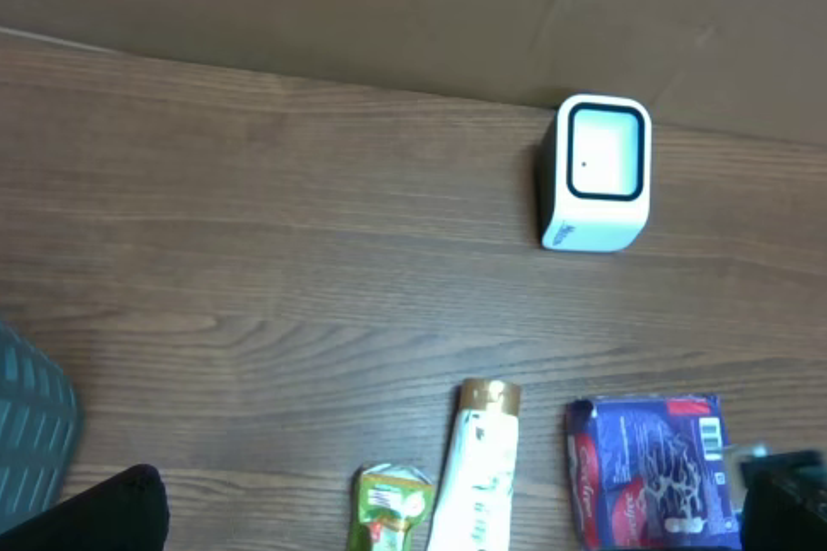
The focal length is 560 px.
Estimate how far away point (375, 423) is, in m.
0.46
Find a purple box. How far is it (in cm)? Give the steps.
Position in the image: (643, 439)
Edges: (571, 476), (723, 471)
Span in pixels = sqrt((723 - 571)**2 + (476 - 471)**2) = 152 px
True span ~ 11.4 cm
Depth = focal length * true span / span in pixels = 560 * 11.4 / 152 = 42.0 cm
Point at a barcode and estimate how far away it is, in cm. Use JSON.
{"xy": [708, 422], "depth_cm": 43.7}
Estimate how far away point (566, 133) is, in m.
0.48
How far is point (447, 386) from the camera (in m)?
0.48
